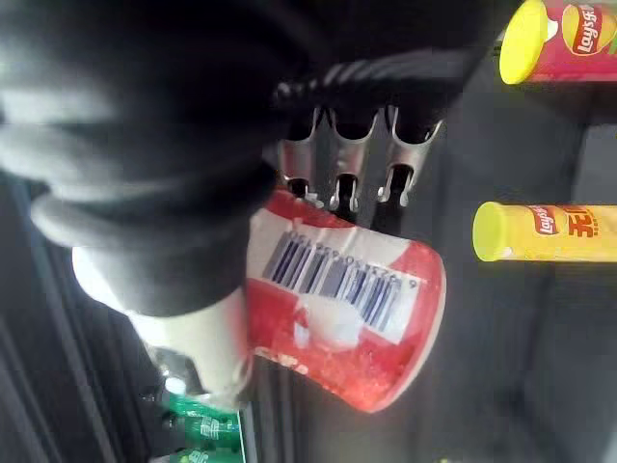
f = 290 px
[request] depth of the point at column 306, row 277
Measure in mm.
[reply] Depth: 94 millimetres.
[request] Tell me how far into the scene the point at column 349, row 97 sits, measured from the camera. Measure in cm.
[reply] Somewhere near 7.1 centimetres.
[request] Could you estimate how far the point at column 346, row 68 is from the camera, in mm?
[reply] The point at column 346, row 68 sits about 63 millimetres away.
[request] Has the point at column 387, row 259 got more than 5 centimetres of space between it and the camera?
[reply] yep
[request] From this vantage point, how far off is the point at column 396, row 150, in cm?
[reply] Maybe 12.2 centimetres.
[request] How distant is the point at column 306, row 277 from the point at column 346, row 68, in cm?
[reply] They're about 5.8 centimetres apart.
